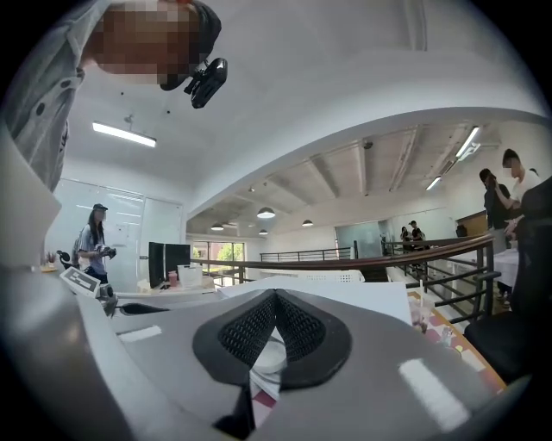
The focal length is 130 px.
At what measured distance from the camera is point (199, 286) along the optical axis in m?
1.26

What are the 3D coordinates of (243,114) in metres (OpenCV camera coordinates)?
(-0.631, -2.090, 2.041)

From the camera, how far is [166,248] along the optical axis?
1339 mm

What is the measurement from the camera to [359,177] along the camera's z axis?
4.47 m

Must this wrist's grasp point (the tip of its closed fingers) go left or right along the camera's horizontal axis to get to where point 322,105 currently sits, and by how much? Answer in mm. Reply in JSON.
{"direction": "right", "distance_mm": 512}

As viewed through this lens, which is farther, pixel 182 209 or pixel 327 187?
pixel 327 187

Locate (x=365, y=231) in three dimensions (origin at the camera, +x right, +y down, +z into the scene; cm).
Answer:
(434.3, 38.0, 566.9)

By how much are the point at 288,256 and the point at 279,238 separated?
1087mm

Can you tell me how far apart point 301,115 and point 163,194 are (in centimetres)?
330.9

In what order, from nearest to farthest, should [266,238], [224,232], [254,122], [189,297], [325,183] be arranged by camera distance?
[189,297]
[254,122]
[325,183]
[224,232]
[266,238]

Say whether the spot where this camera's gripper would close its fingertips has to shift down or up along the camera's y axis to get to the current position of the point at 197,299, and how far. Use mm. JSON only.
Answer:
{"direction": "down", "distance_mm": 162}

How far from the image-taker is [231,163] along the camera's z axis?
78.06 inches

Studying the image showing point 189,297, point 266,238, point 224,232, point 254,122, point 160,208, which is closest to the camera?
point 189,297

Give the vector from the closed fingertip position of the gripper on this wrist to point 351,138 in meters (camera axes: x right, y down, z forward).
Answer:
(0.740, -0.890, 0.933)

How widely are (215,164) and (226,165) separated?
49.7 cm

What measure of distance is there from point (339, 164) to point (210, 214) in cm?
572.0

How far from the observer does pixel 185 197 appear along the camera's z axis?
2.94 metres

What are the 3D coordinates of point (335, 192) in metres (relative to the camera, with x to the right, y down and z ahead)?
(2.657, -1.410, 5.546)

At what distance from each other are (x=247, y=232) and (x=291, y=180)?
3.49m

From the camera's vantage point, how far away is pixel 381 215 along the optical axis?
4.77 metres

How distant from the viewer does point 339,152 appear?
3.31 metres

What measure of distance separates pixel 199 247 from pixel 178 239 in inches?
133.57

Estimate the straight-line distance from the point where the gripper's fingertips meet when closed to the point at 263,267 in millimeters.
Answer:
1469

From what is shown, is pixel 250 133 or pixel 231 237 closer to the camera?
pixel 250 133

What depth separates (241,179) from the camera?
1772 mm

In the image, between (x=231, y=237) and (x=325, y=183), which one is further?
(x=231, y=237)

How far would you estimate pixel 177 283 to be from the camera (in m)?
1.18
